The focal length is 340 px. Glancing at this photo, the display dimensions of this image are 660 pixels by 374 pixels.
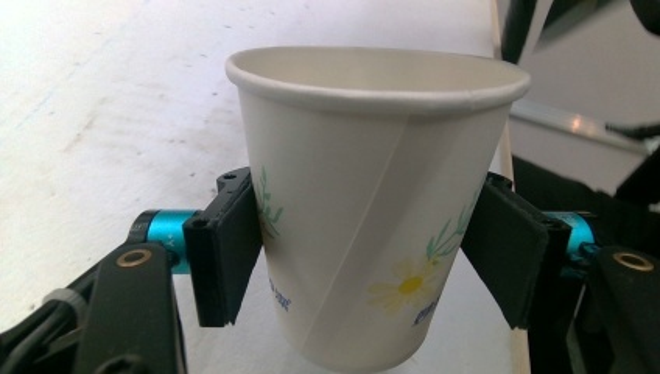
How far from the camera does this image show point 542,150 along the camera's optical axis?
1058 millimetres

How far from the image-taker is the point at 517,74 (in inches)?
3.08

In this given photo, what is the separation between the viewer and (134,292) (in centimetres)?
5.6

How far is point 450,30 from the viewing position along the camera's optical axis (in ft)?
0.999

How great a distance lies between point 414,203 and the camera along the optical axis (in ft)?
0.211

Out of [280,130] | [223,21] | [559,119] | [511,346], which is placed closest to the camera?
[280,130]

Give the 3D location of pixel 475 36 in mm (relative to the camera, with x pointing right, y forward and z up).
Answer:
(131, 302, 135)

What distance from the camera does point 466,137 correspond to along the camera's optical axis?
0.060 meters

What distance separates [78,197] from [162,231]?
14.6 centimetres

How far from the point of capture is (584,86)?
3.906 feet

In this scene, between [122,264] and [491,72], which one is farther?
[491,72]

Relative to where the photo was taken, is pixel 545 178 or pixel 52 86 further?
pixel 545 178

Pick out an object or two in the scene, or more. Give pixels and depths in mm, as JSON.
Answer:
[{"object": "white daisy-printed paper cup", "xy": [372, 195], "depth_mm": 63}]

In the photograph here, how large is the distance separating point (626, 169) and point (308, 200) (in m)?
1.348

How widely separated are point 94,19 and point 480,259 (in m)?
0.335

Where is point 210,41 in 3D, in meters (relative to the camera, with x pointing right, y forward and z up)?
(-0.095, 0.269, 0.116)

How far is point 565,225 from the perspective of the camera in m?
0.069

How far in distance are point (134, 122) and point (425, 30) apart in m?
0.248
